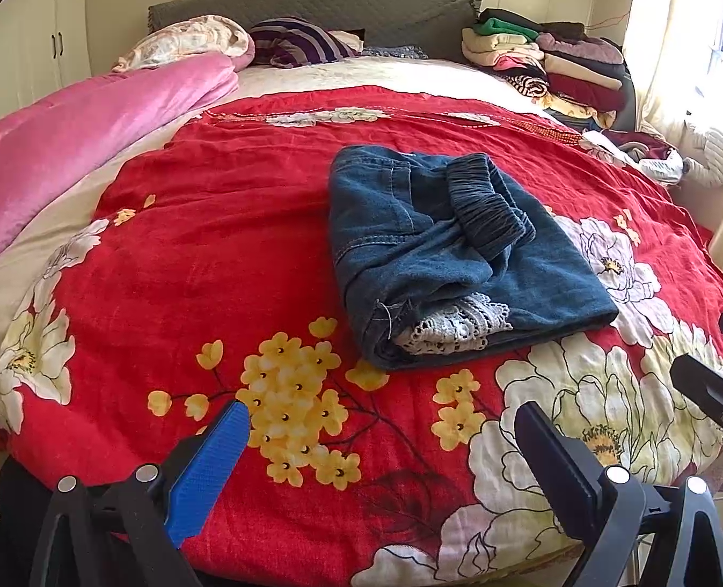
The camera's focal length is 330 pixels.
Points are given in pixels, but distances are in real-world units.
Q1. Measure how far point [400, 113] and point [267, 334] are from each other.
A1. about 0.487 m

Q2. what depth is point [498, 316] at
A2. about 0.178 m

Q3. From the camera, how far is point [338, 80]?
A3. about 0.850 m

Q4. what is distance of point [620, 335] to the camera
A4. about 0.193 m

